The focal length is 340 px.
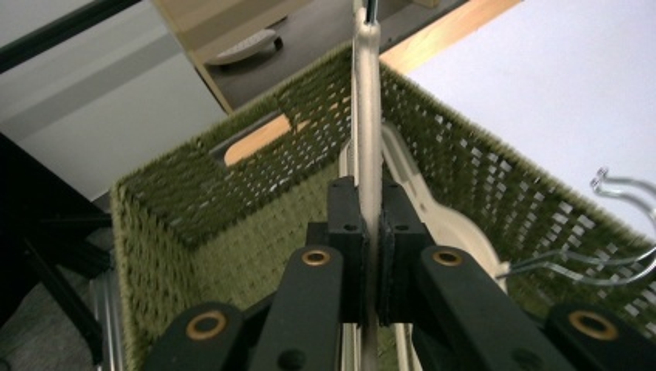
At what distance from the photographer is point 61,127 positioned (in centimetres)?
114.3

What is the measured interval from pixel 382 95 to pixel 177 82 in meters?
1.200

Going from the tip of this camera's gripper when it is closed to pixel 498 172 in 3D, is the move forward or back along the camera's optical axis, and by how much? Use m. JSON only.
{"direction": "forward", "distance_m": 0.108}

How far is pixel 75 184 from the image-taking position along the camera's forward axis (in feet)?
4.113

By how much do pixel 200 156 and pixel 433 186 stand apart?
0.225 m

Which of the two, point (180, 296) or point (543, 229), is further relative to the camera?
point (180, 296)

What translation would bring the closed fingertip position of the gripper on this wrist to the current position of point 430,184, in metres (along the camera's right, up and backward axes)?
(0.091, 0.009, -0.217)

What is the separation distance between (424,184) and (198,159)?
208mm

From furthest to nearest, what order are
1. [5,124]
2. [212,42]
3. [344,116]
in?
[212,42]
[5,124]
[344,116]

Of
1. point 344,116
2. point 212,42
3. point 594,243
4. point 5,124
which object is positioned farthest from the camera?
point 212,42

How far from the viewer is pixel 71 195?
3.535ft

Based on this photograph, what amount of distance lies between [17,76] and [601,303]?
1.444 m

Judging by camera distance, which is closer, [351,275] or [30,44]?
[351,275]

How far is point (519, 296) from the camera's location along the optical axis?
0.856 feet

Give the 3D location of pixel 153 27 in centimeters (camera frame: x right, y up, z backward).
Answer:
(-60.3, 54.9, -115.1)

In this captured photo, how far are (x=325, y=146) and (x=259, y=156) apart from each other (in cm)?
7.8

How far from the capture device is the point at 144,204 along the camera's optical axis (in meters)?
0.318

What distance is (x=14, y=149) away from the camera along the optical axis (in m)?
0.924

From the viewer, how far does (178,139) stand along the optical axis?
1404mm

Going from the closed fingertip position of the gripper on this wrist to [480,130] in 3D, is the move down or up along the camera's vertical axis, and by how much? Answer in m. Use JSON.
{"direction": "up", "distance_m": 0.043}

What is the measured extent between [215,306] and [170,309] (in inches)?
9.22

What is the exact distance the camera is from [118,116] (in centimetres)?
122.6

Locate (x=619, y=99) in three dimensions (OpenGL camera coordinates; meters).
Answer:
(0.298, 0.088, -0.341)

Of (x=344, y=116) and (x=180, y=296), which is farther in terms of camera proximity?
(x=344, y=116)

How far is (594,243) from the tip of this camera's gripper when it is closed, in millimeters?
156

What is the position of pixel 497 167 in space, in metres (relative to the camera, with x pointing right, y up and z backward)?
(0.111, 0.012, -0.220)

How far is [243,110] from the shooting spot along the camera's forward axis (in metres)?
0.312
